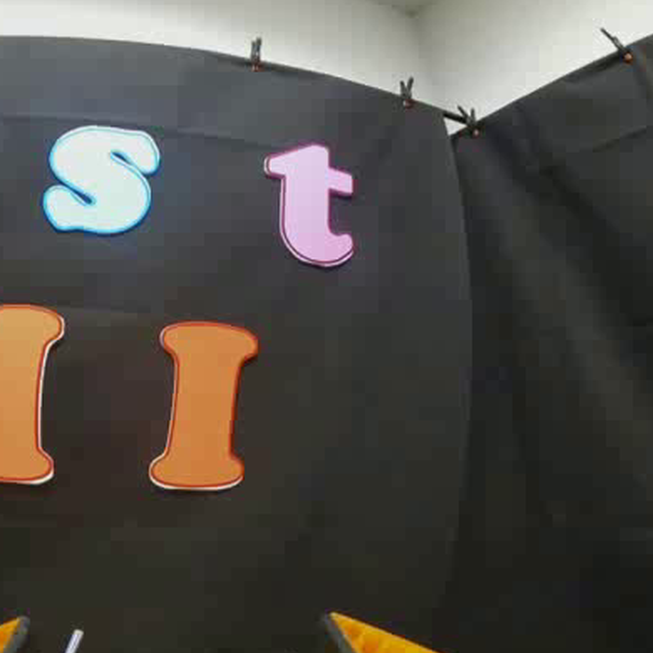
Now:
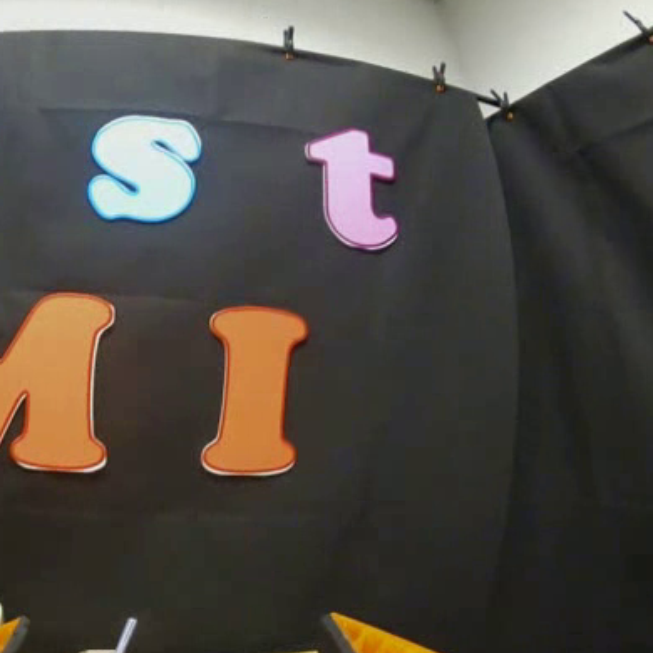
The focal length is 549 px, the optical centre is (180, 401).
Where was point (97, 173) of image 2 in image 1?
[54, 183]
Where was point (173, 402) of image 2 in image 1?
[121, 416]
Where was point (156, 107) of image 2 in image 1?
[117, 118]
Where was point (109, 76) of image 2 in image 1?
[72, 84]
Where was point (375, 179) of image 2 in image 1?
[334, 195]
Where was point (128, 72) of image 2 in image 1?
[91, 81]
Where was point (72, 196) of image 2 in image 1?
[28, 206]
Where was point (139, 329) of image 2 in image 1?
[89, 341]
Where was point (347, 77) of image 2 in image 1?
[312, 91]
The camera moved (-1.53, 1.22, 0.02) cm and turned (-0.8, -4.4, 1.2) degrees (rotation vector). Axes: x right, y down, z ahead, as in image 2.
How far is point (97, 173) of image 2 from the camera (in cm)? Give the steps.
Same point in image 1: (54, 183)
Lens distortion: too large to triangulate
Estimated depth ≈ 81.7 cm
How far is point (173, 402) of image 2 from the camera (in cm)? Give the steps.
Same point in image 1: (121, 416)
Lens distortion: small
With the camera's turn undone = (121, 416) rotated by (0.8, 4.4, -1.2) degrees = (164, 409)
Parallax in x = 164 - 173 = -9 px, too small to triangulate
Estimated depth ≈ 81.0 cm
